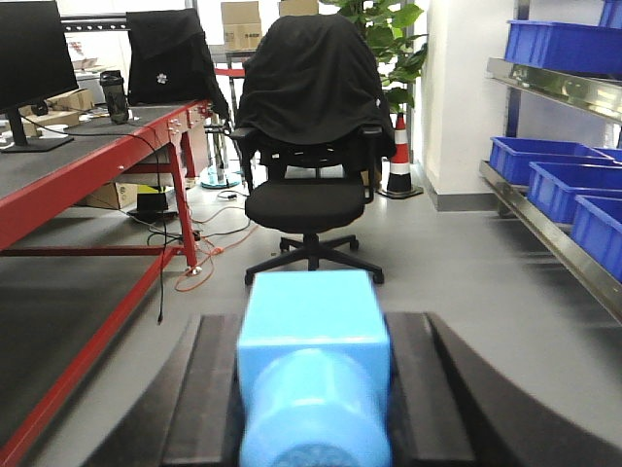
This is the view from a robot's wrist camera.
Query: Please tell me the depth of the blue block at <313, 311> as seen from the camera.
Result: Approximately 9.5 cm.
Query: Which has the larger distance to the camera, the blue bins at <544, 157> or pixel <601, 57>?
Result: I think the blue bins at <544, 157>.
